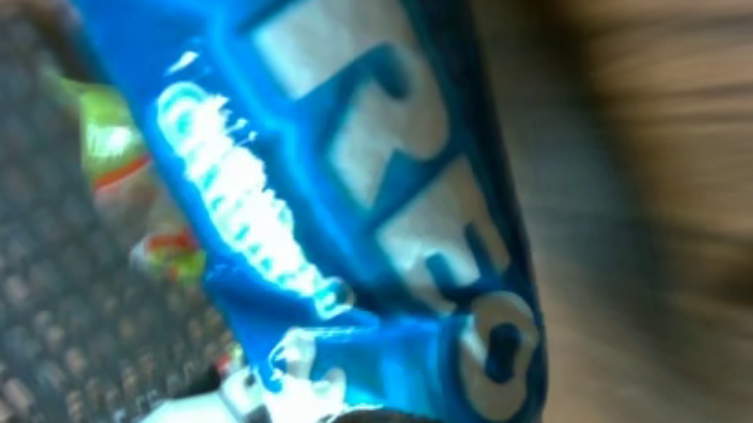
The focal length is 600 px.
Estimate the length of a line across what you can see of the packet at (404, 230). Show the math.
Real size ≈ 4.1 cm
Opposite edges: (225, 315), (508, 182)
Apparent size = √((508 - 225)² + (315 - 182)²) = 313 px
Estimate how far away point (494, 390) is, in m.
0.077
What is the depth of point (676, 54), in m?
0.074
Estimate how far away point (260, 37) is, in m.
0.066
